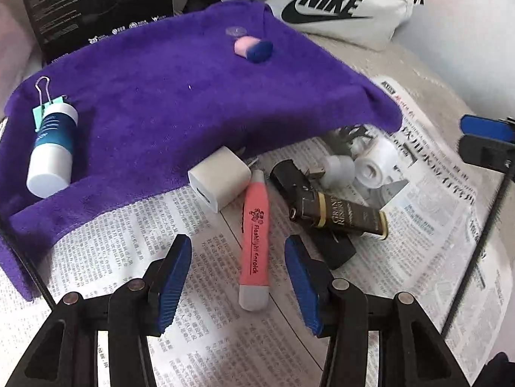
Question: I'd like to know which is nearer the camera: the purple towel at pixel <174, 101> or the newspaper at pixel <152, 221>.
Answer: The newspaper.

Question: Give your best guess for how wide the pink flashlight pen at pixel <255, 240> is.
Answer: 1.5 cm.

Question: At what distance from the camera does the pink flashlight pen at pixel <255, 240> appear?
Answer: 12.7 cm.

